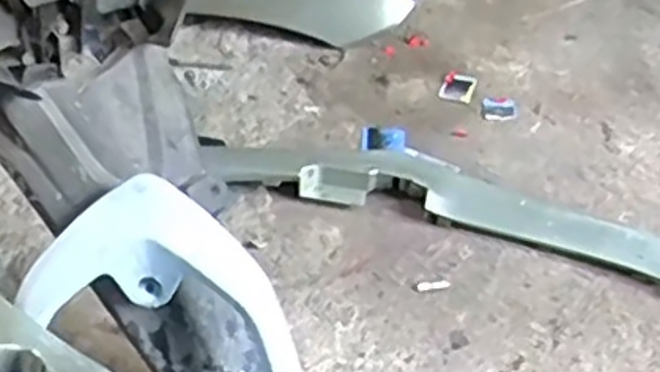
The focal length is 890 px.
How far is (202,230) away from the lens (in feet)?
2.536

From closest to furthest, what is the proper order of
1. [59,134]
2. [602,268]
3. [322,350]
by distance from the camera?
[59,134], [322,350], [602,268]

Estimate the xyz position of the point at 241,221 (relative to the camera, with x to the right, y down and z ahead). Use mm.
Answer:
(-111, 46, 1132)

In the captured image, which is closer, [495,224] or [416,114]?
[495,224]

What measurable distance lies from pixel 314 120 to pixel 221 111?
131 mm

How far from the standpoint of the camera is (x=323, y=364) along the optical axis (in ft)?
3.178

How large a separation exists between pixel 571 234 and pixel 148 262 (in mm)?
566

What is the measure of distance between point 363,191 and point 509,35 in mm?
454

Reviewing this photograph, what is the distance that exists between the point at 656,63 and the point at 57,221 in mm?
1001

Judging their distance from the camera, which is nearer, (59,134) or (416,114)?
(59,134)

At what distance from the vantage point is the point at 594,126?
1.271 meters

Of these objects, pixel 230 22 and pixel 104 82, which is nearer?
pixel 104 82

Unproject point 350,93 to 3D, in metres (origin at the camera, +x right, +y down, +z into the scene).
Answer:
(0.031, -0.135, 1.332)

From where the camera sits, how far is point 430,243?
110.5 centimetres

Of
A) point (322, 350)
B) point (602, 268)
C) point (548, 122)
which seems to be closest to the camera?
point (322, 350)

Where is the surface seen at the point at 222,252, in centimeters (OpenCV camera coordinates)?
(-9.3, 5.9, 77.9)

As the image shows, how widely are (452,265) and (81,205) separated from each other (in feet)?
1.576

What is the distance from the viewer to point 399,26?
1439 mm

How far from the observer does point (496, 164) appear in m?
1.217

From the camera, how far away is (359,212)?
3.734 feet

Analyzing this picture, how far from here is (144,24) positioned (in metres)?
0.813

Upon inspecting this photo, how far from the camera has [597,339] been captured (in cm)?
100.9

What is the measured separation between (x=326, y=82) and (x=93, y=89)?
0.606 meters
